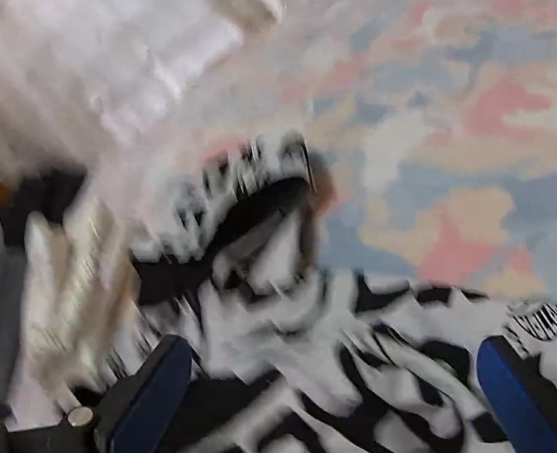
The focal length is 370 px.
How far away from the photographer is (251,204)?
412 mm

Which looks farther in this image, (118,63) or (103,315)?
(118,63)

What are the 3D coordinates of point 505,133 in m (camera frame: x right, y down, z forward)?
(0.188, -0.081, 0.265)

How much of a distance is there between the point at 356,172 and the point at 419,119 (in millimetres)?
85

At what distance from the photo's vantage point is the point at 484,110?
295 mm

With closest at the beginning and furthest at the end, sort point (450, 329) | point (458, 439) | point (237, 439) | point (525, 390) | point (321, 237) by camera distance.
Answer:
point (525, 390) < point (458, 439) < point (450, 329) < point (237, 439) < point (321, 237)

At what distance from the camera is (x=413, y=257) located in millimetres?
259

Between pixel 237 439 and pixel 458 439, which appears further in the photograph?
pixel 237 439

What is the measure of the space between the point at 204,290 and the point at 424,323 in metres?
0.256

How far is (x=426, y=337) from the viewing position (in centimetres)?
21.4

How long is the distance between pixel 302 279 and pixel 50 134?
58.53 inches

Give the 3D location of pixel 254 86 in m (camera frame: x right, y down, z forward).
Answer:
(-0.055, -0.286, 0.732)

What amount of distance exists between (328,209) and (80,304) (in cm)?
40.6

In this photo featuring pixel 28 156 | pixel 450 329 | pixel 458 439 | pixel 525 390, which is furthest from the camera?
pixel 28 156

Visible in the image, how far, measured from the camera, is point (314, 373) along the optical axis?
0.836 ft

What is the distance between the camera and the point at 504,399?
82mm

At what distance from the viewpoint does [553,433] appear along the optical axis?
5.5 cm

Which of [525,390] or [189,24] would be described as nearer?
[525,390]

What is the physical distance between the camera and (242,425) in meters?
0.263

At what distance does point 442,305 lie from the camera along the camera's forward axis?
0.219 meters

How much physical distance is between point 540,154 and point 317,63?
453mm

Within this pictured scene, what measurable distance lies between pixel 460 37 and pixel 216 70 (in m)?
0.855

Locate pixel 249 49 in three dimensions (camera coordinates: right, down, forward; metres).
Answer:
(-0.097, -0.506, 0.990)
